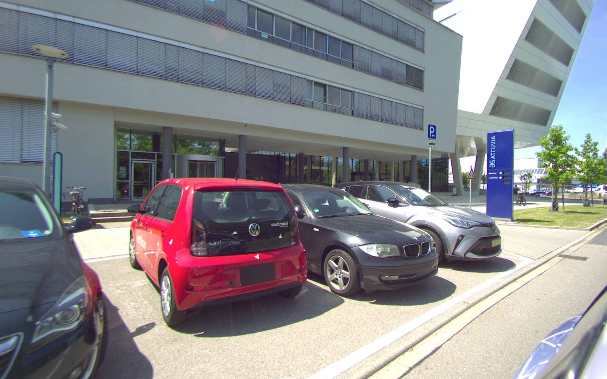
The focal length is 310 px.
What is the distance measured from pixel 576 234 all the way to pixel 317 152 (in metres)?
19.5

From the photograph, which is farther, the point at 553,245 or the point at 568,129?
the point at 568,129

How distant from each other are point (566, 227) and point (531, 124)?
36805 mm

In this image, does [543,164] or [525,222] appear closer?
[525,222]

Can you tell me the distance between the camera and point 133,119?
1522cm

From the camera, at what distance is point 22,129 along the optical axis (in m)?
13.2

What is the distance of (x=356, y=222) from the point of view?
4.37 m

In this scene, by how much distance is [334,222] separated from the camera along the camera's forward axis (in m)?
4.53

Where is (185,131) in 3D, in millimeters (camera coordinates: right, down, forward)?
(-6440, -2945, 17790)

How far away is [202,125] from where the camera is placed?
17.0 metres

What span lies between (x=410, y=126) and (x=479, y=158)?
90.5 ft

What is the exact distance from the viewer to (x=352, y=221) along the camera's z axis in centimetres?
448

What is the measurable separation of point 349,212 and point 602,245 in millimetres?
8410

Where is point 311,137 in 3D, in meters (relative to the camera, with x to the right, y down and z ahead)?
(0.79, -3.11, 21.10)

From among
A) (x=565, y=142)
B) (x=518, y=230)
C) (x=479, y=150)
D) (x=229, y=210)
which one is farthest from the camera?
(x=479, y=150)

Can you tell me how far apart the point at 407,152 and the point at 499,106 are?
18299 millimetres

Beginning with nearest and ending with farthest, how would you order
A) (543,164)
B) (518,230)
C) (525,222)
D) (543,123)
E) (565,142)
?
(518,230) → (525,222) → (565,142) → (543,164) → (543,123)

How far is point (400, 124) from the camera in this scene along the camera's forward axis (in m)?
25.3

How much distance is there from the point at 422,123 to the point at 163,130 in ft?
68.9

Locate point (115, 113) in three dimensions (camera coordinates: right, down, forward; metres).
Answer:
(-8.67, -3.28, 14.82)

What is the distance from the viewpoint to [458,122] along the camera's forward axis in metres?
35.3

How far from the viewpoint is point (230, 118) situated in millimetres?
17083

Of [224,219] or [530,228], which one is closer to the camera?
[224,219]
